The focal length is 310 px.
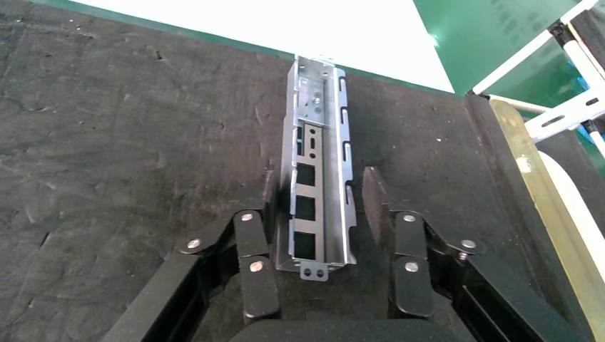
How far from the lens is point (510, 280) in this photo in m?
0.087

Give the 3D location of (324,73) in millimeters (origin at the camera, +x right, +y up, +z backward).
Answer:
(14, 68, -206)

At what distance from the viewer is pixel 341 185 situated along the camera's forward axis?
0.165 meters

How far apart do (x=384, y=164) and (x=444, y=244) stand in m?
0.113

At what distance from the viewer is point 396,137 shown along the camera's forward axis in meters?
0.229

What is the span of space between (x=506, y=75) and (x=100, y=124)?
1.084 meters

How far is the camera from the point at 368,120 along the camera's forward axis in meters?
0.226

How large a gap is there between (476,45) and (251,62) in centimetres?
171.7

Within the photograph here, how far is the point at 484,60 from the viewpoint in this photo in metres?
1.544

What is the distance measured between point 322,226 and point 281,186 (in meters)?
0.031

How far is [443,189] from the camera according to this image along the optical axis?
8.76 inches

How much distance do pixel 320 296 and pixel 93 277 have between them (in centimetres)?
10.0

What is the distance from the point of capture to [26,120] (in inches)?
5.40

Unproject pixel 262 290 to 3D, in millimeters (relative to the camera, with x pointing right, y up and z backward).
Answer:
(-11, -31, -83)

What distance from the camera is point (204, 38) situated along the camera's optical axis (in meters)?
0.208

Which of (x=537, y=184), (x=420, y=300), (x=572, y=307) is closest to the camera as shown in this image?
(x=420, y=300)

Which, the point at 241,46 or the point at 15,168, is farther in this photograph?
the point at 241,46

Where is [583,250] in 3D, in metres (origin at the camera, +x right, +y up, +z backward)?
(0.214, -0.058, -0.235)

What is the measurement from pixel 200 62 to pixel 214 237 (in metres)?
0.128

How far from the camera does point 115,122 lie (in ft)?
0.500

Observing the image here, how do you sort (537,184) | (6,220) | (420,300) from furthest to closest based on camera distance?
(537,184) > (6,220) > (420,300)

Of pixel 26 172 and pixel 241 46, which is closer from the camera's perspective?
pixel 26 172

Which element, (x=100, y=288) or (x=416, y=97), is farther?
(x=416, y=97)
